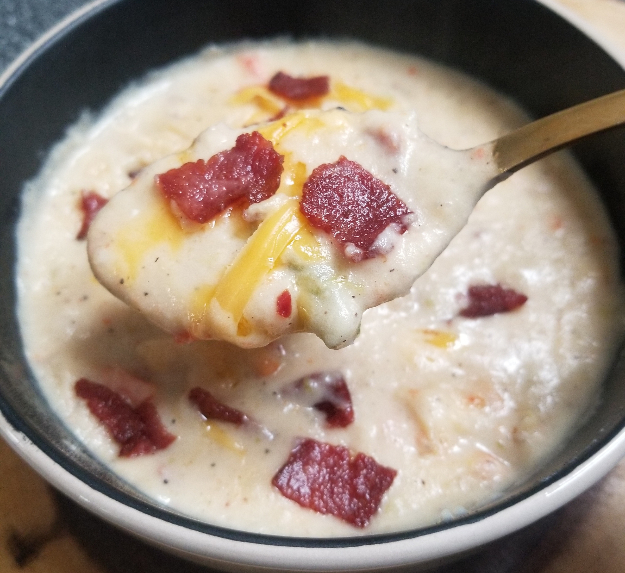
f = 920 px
Which lies at a shorter distance from the camera: the melted yellow cheese at pixel column 258, row 258 or pixel column 623, row 150?
Answer:
melted yellow cheese at pixel column 258, row 258
If you stretched a string from the crispy bacon piece at pixel column 224, row 179 straight to the melted yellow cheese at pixel column 258, row 258, how long would it be? Report lengths in cm. Digits only.
Answer:
1.6
Let me know the depth of the crispy bacon piece at pixel column 224, row 179. Report lengths in cm. Digits only.
Answer:
14.6
How long would a straight line from pixel column 623, row 150 to pixel column 385, row 258 be? Report lengths in cm. Digits only.
Answer:
6.7
